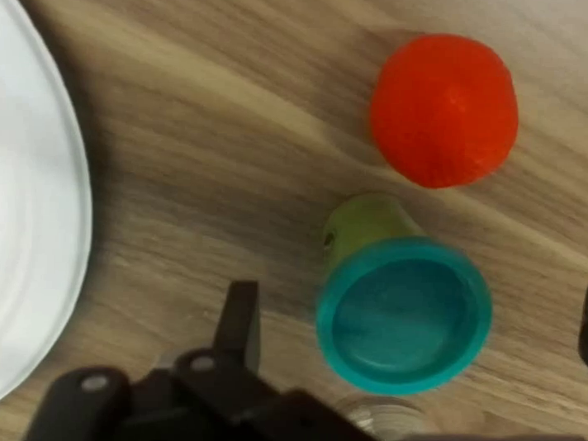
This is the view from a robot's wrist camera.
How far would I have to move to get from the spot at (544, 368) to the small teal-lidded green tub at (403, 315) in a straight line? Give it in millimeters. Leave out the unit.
111

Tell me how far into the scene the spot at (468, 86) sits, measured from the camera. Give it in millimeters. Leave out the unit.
156

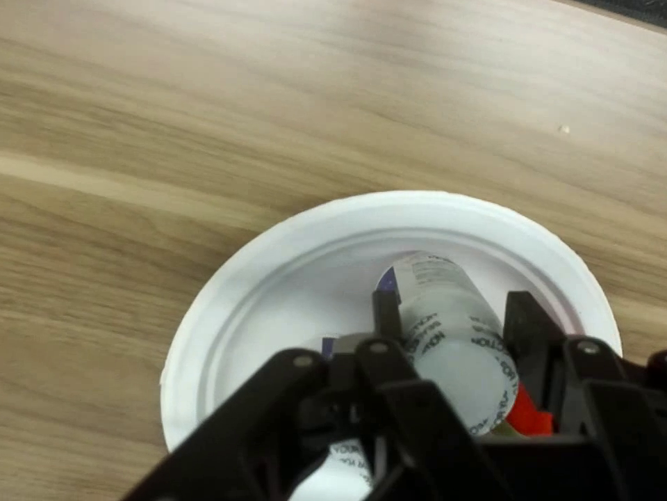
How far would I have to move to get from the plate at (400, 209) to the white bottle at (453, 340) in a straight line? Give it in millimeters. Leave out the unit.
74

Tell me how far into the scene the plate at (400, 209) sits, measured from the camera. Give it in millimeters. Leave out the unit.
211

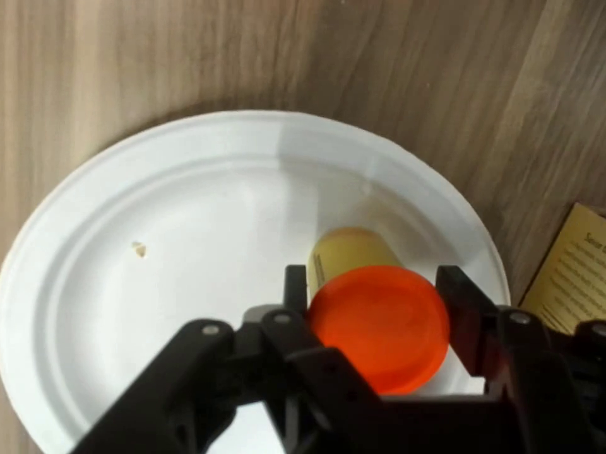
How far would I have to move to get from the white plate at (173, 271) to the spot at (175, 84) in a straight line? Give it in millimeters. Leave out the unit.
78

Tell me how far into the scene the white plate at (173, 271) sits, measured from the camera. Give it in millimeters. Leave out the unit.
200

